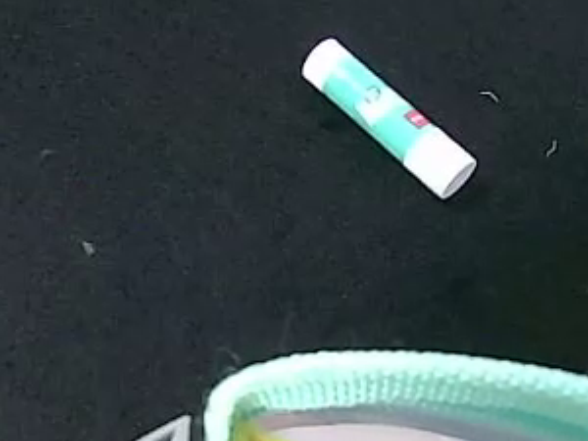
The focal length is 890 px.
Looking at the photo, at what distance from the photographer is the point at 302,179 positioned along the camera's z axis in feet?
0.989

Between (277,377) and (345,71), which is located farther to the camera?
(345,71)

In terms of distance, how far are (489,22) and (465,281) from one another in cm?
9.3

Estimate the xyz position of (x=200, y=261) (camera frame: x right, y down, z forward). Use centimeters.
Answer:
(-3.1, 1.3, 29.1)

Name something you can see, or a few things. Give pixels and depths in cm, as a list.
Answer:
- pouch [530,402]: 13.7 cm
- glue stick [387,118]: 30.3 cm

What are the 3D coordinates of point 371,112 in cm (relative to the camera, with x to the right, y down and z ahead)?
(2.6, -3.6, 30.4)

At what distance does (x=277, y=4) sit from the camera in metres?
0.320

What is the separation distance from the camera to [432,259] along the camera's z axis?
295 mm

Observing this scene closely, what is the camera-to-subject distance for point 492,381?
0.438 ft

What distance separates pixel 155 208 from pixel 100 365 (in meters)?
0.055

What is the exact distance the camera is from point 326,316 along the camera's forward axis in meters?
0.288

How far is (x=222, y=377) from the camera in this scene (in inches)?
11.02

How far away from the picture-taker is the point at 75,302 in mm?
285

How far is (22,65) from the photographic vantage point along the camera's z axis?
1.012 ft

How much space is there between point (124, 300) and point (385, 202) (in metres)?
0.092

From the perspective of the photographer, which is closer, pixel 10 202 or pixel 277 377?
pixel 277 377

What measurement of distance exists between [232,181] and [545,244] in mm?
106
